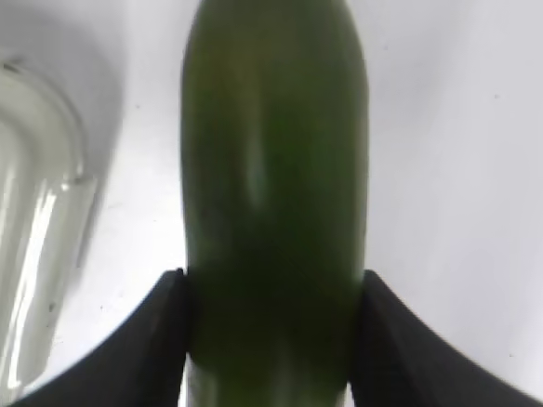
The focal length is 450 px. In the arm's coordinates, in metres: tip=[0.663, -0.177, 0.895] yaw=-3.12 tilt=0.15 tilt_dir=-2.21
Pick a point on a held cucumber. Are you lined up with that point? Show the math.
Held cucumber: at (272, 167)
Spot straight below the gripper: (269, 301)
Gap right in the image ~ -0.003 m
Gap up in the image ~ 0.043 m
Image right, in the arm's axes = (cos(yaw), sin(yaw)) = (cos(-3.12), sin(-3.12)) = (-1.000, -0.022)
Image up, in the arm's axes = (-sin(yaw), cos(yaw)) = (0.022, -1.000)
Move = gap right * image right + gap up * image up = -0.003 * (-1.000, -0.022) + 0.043 * (0.022, -1.000) = (0.004, -0.043) m
New position = tip + move = (0.663, -0.177) + (0.004, -0.043) = (0.667, -0.220) m
Distance to move = sqrt(0.004**2 + (-0.043)**2) = 0.043 m
Lined up (within 0.02 m)? 0.043 >= 0.02, so no
